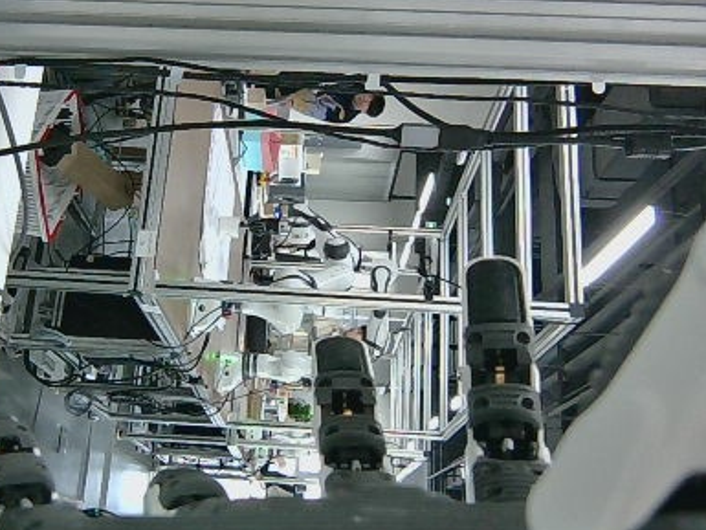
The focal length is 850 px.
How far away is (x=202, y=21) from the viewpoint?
531 mm

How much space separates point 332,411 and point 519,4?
39.3cm

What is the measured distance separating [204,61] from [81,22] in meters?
0.082

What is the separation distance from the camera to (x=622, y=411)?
0.282 feet

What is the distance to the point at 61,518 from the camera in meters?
0.168

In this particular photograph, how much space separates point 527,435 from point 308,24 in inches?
14.69

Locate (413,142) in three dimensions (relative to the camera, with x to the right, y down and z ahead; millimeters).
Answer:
(39, -79, 555)

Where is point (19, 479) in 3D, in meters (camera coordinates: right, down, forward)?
(-0.070, 0.045, 0.174)

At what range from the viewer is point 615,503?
84 millimetres

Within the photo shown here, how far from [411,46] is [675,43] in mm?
160

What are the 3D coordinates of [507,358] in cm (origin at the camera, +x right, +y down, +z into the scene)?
(4.1, 2.5, 23.2)

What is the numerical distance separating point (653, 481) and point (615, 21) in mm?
506

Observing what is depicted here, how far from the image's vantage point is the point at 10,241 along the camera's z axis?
3.915ft

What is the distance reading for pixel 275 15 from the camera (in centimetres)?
53.2

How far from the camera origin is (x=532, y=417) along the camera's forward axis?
0.734 ft

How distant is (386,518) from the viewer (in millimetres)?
106

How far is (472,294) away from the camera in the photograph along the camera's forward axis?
250 millimetres
